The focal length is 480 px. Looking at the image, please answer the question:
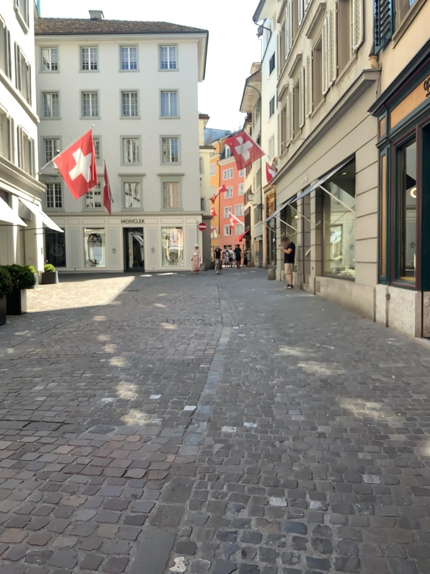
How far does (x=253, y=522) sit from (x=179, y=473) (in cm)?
60

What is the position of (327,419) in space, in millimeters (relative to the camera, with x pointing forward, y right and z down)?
(3498, 807, 972)

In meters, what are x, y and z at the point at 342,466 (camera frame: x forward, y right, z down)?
(2.75, 0.72, 1.03)

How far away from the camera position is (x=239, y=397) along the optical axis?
13.2ft

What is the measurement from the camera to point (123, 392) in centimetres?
414

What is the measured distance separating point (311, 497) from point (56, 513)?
4.10 feet

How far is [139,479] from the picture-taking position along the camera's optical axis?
2604 mm

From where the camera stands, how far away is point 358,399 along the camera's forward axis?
3926 mm

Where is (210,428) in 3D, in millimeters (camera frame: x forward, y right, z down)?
(3338, -37, 990)

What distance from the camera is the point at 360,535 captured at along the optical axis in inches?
83.2

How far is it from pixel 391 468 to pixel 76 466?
1.80m

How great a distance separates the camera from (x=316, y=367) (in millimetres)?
4898

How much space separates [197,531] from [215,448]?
2.81 ft

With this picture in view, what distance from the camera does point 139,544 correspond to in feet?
6.75

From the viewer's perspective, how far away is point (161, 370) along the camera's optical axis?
487 cm

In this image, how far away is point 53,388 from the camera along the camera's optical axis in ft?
14.1
